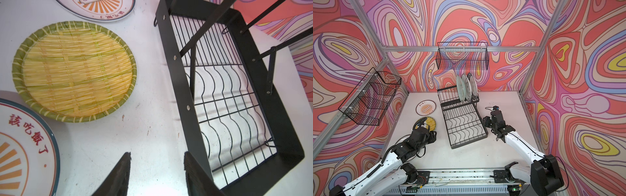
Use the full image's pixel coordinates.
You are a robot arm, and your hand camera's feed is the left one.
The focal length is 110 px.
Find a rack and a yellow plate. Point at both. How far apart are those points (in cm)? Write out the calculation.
Rack: at (181, 81), depth ~ 20.2 cm
Yellow plate: at (75, 71), depth ~ 19.6 cm
Difference across the image ~ 19.2 cm
Depth difference = 20.2 - 19.6 = 0.6 cm
Distance = sqrt(difference across the image**2 + depth difference**2) = sqrt(19.2**2 + 0.6**2) = 19.2 cm
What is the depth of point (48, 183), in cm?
14.4
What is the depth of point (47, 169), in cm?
14.7
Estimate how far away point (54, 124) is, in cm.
17.3
